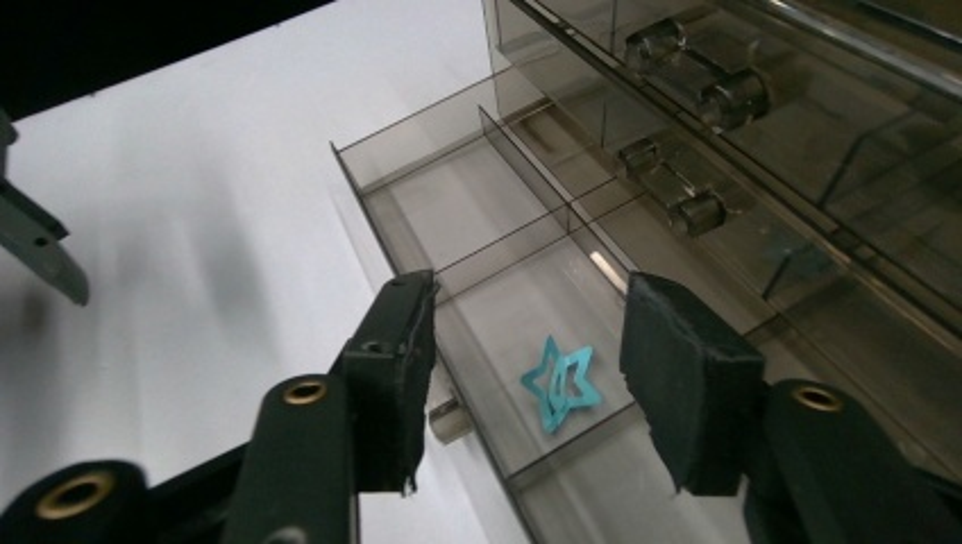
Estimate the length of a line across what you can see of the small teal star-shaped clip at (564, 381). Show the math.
Real span ≈ 2.4 cm
Endpoints: (546, 343), (576, 406)
Span in pixels = sqrt((576 - 546)^2 + (406 - 343)^2) = 70 px
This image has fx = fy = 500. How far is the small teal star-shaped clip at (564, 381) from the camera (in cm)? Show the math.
Depth = focal length * real span / span in pixels = 500 * 2.4 / 70 = 17.1 cm
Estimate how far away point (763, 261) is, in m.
0.122
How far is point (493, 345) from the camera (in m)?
0.174
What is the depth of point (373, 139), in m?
0.211
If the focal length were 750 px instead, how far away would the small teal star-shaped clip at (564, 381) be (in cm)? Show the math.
Depth = focal length * real span / span in pixels = 750 * 2.4 / 70 = 25.7 cm
